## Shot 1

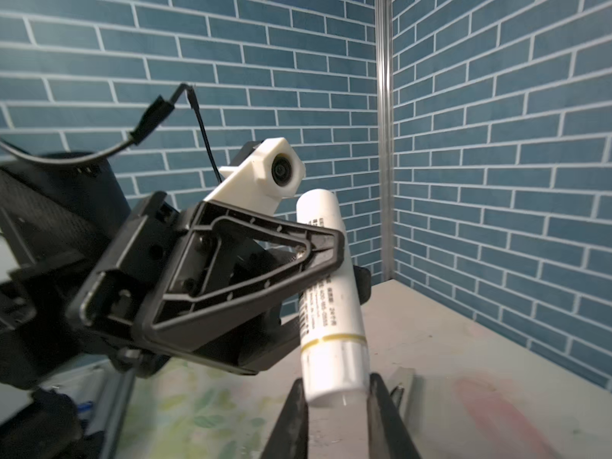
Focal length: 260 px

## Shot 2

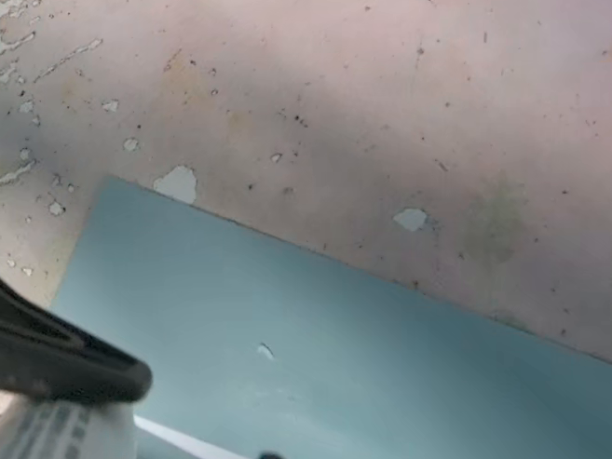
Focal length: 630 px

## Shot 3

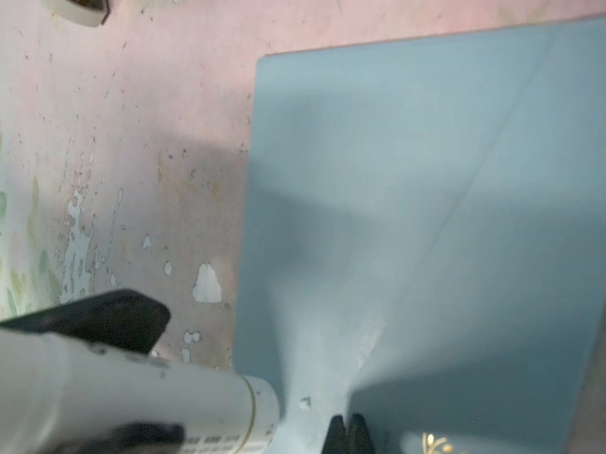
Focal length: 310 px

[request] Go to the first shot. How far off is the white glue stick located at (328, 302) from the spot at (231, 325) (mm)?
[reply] ~43 millimetres.
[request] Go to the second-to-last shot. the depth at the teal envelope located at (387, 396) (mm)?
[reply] ~282 millimetres.
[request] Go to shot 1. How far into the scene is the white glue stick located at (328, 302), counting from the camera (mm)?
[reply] ~97 millimetres.
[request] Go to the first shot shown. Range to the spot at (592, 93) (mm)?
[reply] ~355 millimetres.
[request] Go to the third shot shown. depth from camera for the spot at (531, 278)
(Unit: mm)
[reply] ~64 millimetres.
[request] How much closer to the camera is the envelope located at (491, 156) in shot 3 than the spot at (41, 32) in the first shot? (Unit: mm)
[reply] 438 millimetres.
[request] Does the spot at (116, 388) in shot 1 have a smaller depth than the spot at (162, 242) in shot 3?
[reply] No.
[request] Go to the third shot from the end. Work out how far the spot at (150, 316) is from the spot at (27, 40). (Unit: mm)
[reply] ~651 millimetres.
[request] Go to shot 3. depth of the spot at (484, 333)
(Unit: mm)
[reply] ~70 millimetres.
